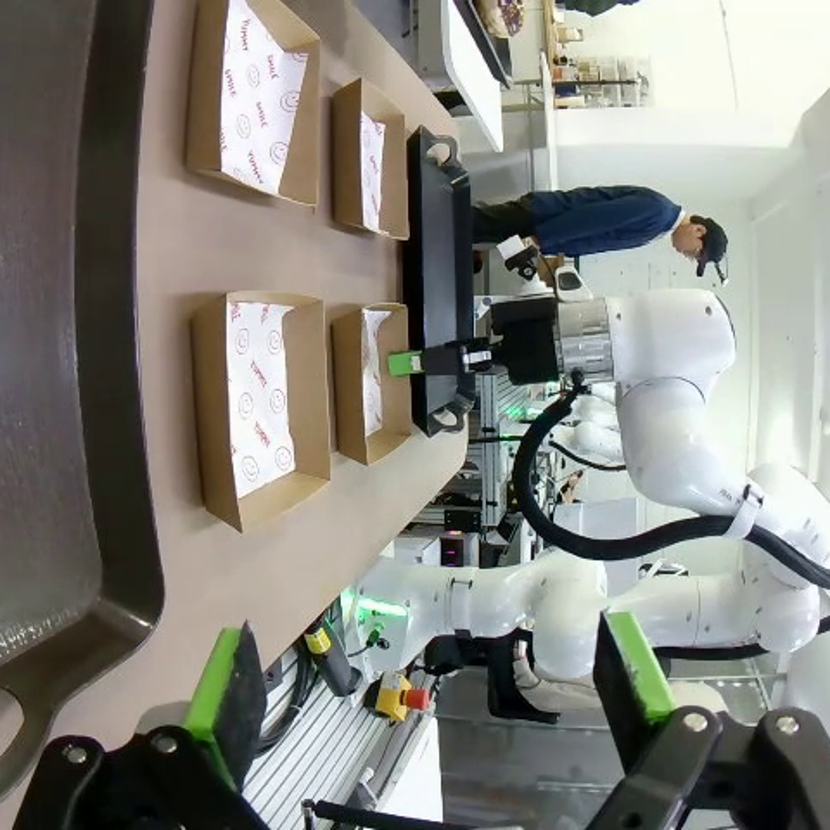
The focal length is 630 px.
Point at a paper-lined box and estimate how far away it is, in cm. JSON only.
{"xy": [244, 344], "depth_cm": 41.0}
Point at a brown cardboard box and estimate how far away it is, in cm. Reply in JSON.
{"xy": [357, 99], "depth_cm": 52.8}
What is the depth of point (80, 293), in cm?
25.7
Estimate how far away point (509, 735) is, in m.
3.876
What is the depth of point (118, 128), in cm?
24.4
